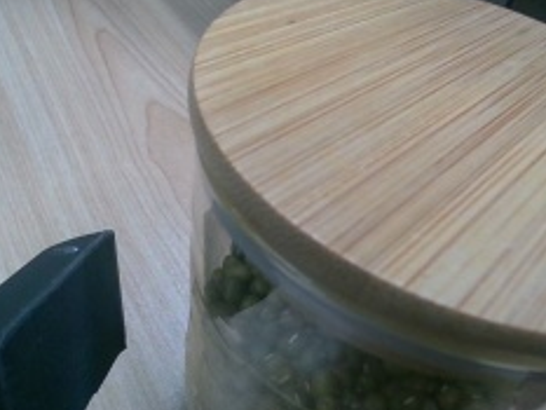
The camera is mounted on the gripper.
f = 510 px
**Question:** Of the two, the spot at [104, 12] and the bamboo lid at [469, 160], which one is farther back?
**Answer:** spot at [104, 12]

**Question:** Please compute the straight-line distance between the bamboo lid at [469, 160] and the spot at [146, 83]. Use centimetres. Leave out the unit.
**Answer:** 19

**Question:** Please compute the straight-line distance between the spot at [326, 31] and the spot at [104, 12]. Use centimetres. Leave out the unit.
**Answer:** 23

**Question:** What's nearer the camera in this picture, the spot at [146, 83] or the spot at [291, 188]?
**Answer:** spot at [291, 188]

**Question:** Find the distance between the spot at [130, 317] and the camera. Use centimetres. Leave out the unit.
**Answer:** 14

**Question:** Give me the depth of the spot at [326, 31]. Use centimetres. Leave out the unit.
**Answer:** 7

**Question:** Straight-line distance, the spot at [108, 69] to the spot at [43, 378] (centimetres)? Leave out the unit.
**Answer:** 19

